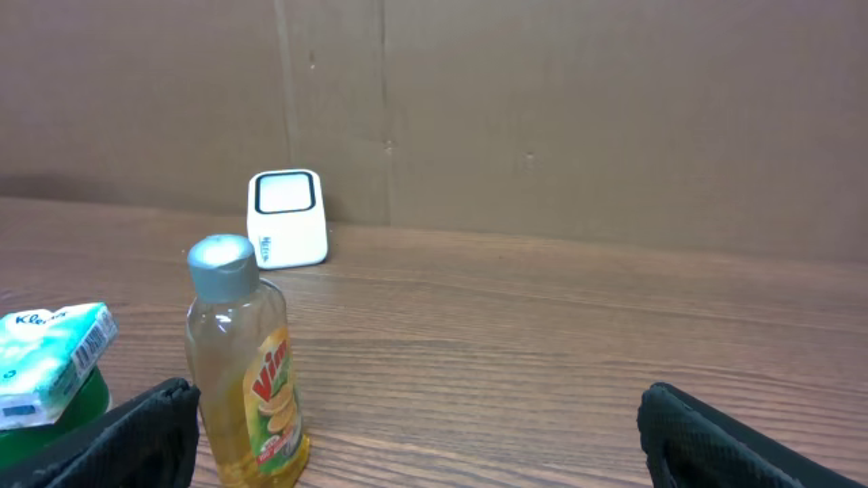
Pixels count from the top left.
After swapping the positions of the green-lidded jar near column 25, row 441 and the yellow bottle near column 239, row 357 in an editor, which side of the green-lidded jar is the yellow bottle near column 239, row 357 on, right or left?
left
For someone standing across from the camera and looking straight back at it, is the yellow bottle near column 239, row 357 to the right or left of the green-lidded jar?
left
